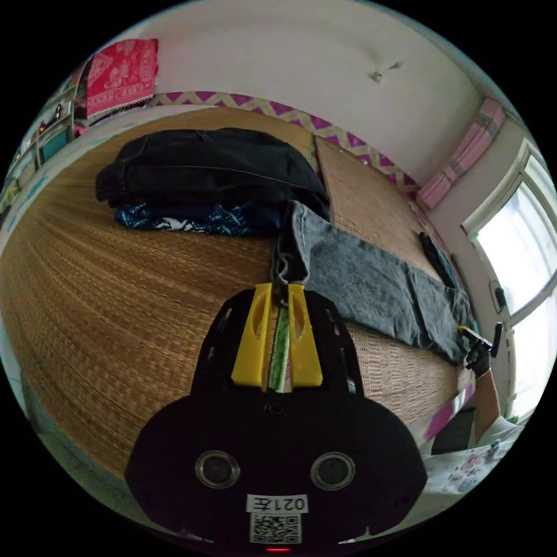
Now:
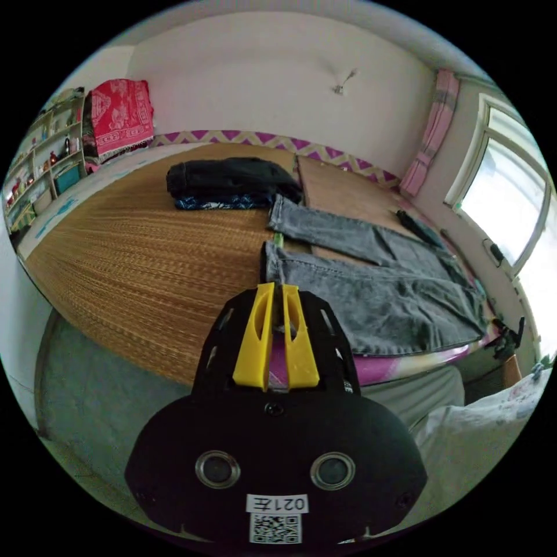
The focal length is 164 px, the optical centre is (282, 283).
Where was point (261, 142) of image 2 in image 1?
[275, 113]
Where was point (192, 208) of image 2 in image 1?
[143, 227]
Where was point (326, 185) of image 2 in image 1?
[350, 185]
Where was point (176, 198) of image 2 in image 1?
[119, 208]
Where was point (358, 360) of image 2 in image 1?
hidden
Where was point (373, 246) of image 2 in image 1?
[404, 307]
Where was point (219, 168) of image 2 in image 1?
[191, 153]
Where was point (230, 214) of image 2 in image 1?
[204, 247]
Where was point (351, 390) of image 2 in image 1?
on the gripper
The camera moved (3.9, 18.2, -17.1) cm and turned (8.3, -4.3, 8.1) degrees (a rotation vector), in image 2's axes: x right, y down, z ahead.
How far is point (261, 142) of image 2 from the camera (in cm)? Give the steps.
In image 1: (275, 113)
Lens distortion: too large to triangulate
Depth by eye ≈ 148.8 cm
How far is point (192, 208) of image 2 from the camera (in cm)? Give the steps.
In image 1: (143, 227)
Lens distortion: too large to triangulate
Depth by eye ≈ 39.0 cm
